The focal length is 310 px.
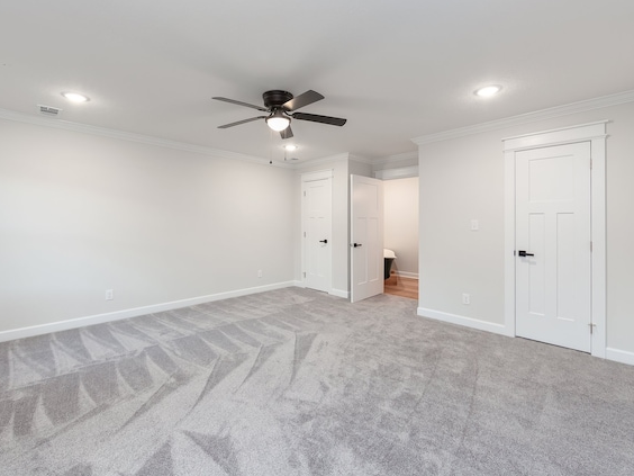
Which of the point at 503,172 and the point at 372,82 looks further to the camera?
the point at 503,172

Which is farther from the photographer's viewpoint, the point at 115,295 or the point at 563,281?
the point at 115,295

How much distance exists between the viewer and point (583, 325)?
3089mm

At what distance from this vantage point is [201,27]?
1.80 metres

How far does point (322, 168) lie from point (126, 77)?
3.52 metres

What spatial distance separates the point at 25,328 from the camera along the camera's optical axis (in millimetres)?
3189

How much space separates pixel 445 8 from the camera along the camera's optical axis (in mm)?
1695

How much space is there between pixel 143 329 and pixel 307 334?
1952 millimetres

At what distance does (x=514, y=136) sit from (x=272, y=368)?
3462 millimetres

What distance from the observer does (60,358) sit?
8.92 feet

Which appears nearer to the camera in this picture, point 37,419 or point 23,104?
point 37,419

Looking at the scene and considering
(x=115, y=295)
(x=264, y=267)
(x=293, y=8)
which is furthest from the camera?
(x=264, y=267)

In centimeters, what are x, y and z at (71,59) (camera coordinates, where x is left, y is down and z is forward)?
(177, -128, 211)

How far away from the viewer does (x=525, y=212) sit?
338 cm

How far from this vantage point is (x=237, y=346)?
10.1ft

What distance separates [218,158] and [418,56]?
3515mm

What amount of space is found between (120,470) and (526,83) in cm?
384

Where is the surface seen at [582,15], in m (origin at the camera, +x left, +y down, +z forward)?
(-1.48, -1.25, 1.79)

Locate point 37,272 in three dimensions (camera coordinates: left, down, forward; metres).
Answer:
(3.13, 0.39, 3.26)

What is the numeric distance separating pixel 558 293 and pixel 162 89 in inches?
168

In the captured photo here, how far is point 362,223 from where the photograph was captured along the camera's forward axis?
197 inches

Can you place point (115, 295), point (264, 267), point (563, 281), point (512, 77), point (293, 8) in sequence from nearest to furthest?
1. point (293, 8)
2. point (512, 77)
3. point (563, 281)
4. point (115, 295)
5. point (264, 267)

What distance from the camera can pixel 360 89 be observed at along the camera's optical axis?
2.66m
